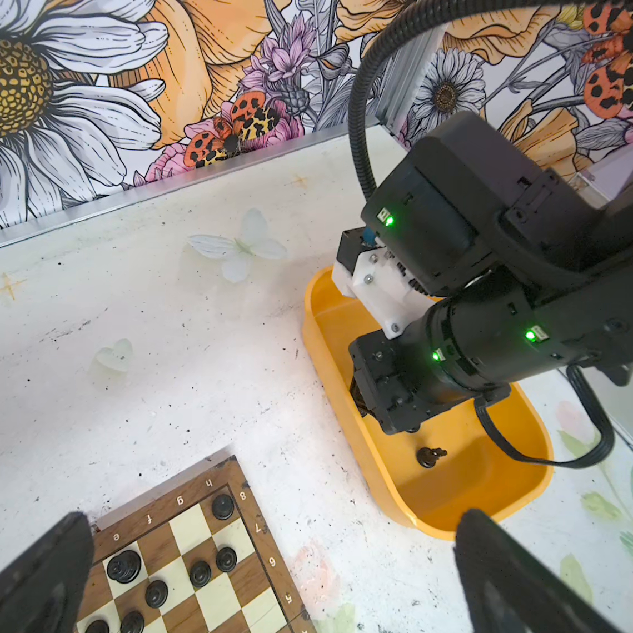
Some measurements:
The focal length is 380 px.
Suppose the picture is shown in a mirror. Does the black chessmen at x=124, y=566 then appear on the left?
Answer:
no
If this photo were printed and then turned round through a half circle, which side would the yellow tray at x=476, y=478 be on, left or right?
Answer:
left
